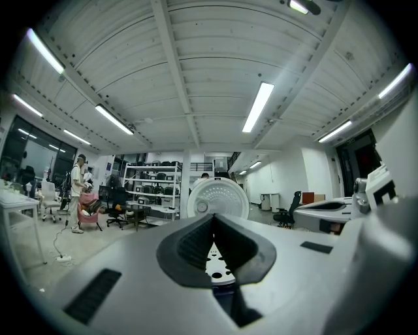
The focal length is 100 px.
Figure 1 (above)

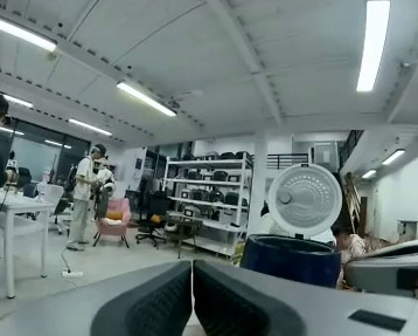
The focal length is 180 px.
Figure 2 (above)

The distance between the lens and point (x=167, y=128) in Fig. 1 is 2.61 metres.
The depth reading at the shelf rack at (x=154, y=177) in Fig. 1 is 2.93 metres.
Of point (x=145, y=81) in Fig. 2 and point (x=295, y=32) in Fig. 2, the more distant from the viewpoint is point (x=145, y=81) in Fig. 2.
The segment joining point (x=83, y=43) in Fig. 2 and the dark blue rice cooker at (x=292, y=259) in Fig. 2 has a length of 3.06 metres.
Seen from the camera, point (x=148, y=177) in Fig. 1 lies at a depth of 2.95 metres.
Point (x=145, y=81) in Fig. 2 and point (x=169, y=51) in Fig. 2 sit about 0.86 metres from each other.
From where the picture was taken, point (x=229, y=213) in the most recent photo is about 3.17 metres away.
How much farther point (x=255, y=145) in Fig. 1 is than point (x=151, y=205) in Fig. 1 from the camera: 0.54 metres.
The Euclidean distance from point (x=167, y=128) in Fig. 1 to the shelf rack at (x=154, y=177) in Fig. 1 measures 1.58 metres.
